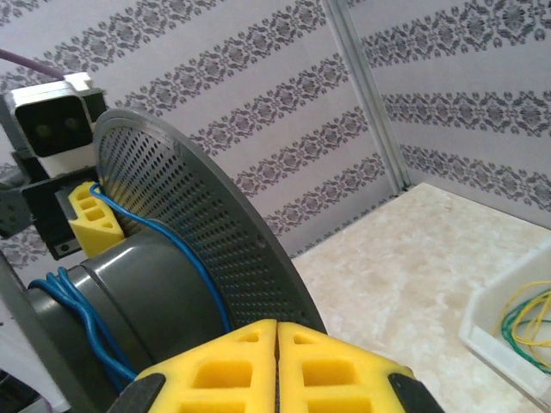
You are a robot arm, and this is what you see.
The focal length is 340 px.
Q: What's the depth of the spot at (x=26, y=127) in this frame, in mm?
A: around 222 millimetres
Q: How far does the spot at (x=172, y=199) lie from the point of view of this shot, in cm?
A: around 14.8 centimetres
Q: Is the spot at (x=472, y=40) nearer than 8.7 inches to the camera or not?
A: nope
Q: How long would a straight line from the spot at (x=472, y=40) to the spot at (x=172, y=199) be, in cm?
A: around 54.2 centimetres
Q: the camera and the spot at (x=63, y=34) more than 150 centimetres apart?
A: nope
